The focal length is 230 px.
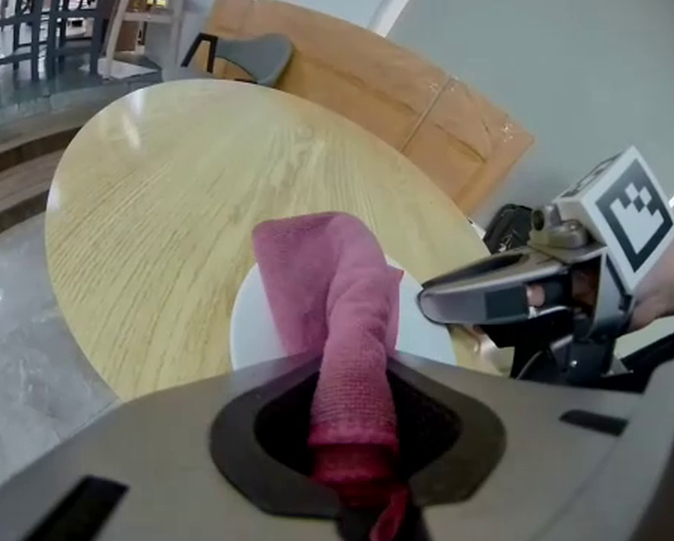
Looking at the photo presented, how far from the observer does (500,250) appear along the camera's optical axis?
947 millimetres

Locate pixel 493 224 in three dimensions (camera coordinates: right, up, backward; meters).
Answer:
(0.819, 0.219, -1.016)

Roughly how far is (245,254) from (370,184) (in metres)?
0.22

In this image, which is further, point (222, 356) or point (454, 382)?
point (222, 356)

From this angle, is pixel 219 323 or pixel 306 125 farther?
pixel 306 125

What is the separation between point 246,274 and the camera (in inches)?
5.46

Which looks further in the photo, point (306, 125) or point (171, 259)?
point (306, 125)

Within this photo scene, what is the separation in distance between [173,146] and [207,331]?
180 millimetres

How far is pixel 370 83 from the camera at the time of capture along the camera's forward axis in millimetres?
773

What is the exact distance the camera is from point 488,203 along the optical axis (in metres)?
1.02

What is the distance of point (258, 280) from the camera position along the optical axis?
0.14m

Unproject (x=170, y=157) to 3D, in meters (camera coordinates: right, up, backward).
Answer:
(-0.150, 0.095, -0.159)

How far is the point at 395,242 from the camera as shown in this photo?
0.24 metres

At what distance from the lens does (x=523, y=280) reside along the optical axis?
0.396 ft

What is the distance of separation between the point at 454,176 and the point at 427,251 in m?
0.78

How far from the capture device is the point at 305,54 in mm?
807

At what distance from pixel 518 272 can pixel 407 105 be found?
0.95 m
